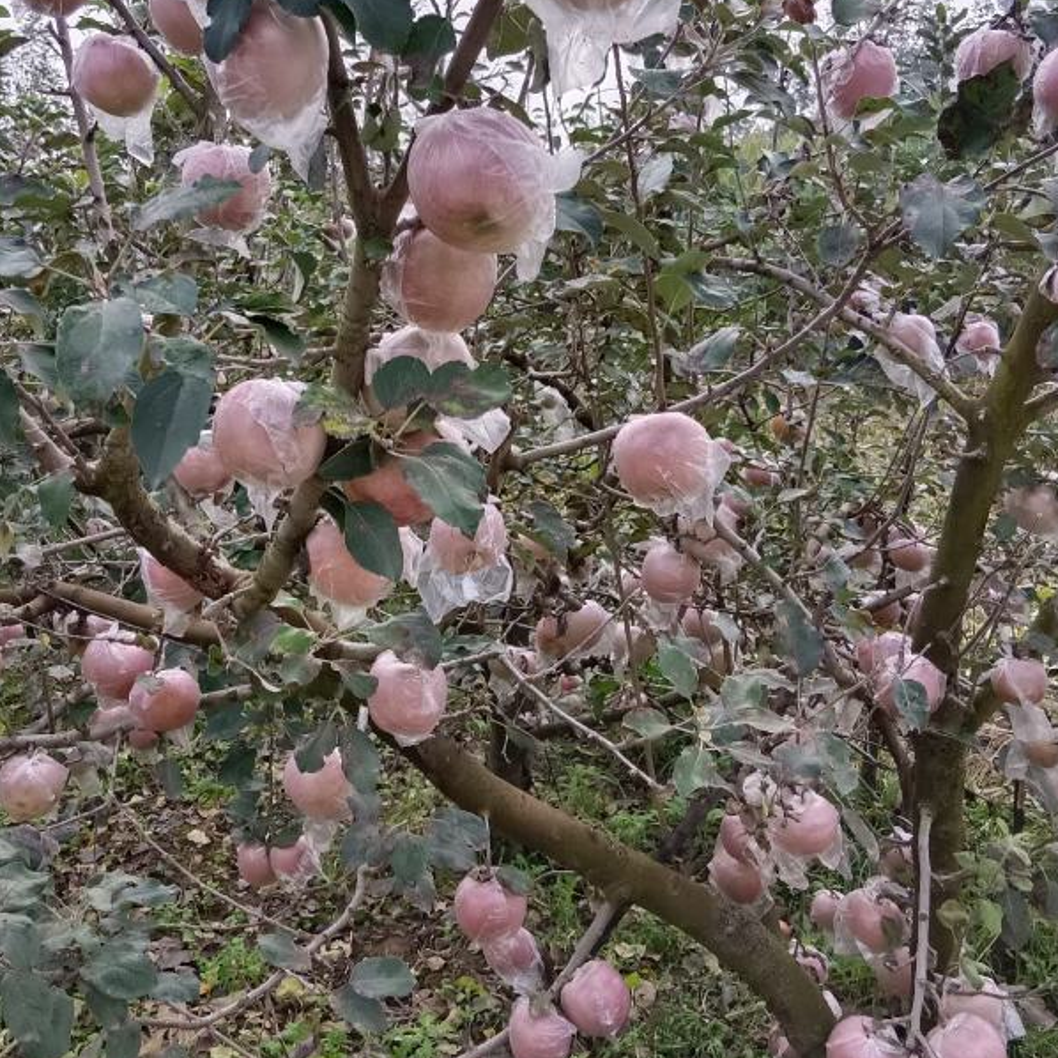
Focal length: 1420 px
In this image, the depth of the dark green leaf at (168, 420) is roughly 0.819 m.
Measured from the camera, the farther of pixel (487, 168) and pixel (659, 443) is pixel (659, 443).
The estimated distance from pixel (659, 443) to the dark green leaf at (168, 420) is 0.479 m.
